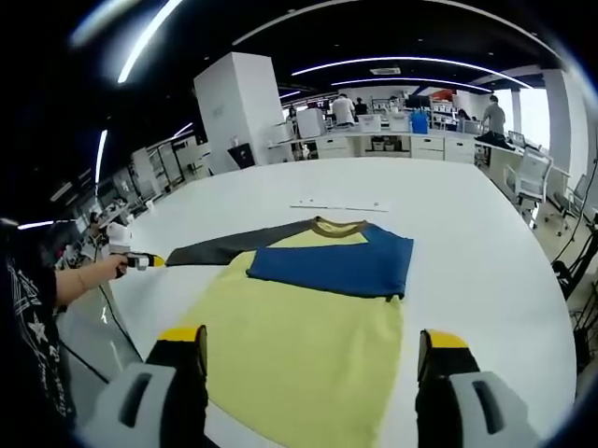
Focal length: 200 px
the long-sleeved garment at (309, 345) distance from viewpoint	0.233 meters
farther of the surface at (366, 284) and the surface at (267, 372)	the surface at (366, 284)
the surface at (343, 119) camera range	3.690 meters
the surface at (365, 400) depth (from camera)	0.156 meters
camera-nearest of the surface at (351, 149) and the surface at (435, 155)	the surface at (435, 155)
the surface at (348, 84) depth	4.970 meters
